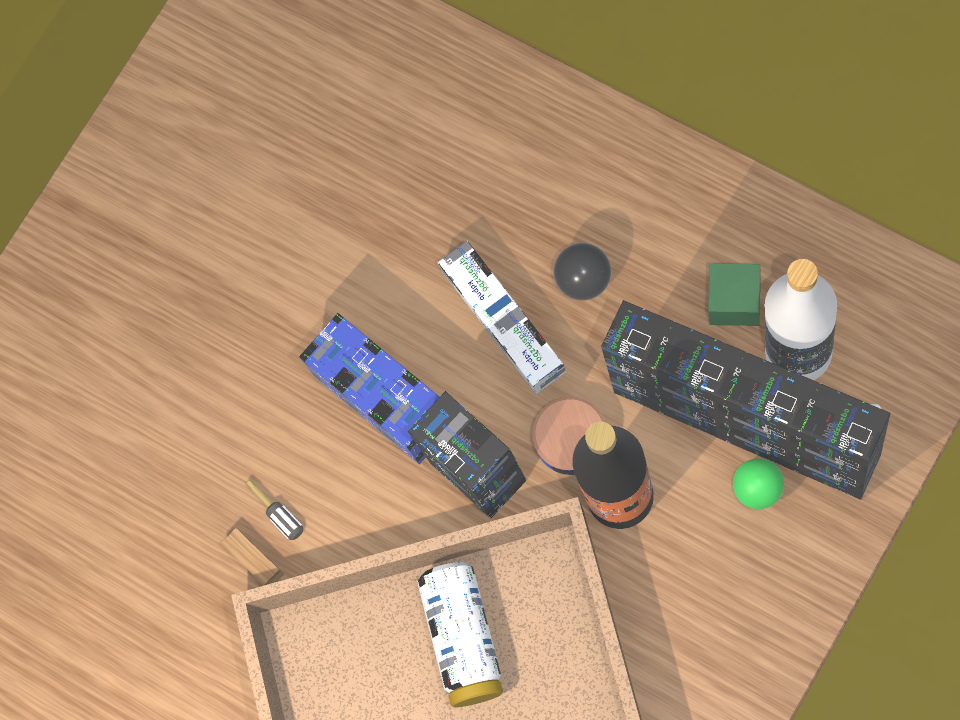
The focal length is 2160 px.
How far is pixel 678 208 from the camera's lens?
2.524 m

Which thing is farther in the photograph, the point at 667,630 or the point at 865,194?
the point at 865,194

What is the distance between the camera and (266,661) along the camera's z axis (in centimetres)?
241.5

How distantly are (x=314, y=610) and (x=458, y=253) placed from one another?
17.42 inches

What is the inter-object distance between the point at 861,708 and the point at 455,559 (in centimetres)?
97.7

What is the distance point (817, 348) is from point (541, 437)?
33.1 centimetres

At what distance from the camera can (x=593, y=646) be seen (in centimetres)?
240.1

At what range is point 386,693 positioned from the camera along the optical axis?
95.18 inches

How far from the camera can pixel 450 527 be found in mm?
2461

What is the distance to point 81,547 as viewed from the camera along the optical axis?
8.238 ft

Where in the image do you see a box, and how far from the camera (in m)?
(369, 382), 2.417 m

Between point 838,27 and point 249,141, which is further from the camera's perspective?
point 838,27

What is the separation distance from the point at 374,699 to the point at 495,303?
470 mm

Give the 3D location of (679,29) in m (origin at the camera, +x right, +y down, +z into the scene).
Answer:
(0.322, -0.534, 3.488)

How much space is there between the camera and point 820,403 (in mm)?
2234

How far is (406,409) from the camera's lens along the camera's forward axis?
240.4 cm

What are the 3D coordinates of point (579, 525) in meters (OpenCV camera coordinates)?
(0.109, 0.181, 2.366)

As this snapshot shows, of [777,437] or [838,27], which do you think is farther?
[838,27]
